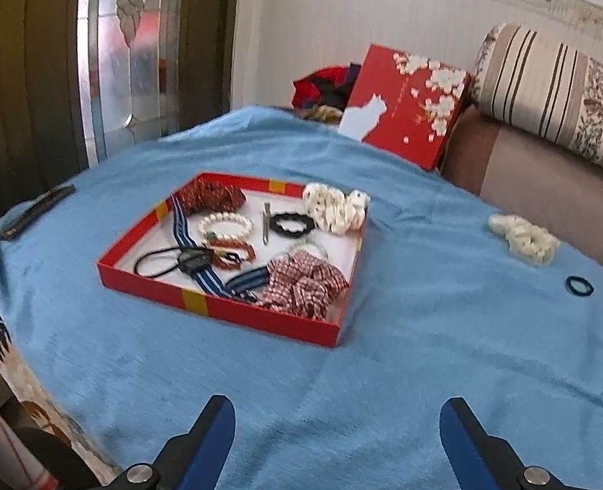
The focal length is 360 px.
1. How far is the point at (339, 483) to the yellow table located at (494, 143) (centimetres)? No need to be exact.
I can't tell, because I don't see any yellow table.
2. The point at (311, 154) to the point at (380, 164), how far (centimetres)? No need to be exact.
14 cm.
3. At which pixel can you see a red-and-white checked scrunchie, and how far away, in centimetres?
(305, 280), 33 cm
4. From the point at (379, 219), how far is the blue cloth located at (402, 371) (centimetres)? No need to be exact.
28 cm.
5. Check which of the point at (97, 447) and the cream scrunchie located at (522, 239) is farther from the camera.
The cream scrunchie located at (522, 239).
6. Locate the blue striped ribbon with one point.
(179, 227)
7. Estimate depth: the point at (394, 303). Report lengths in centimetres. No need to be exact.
37 cm.
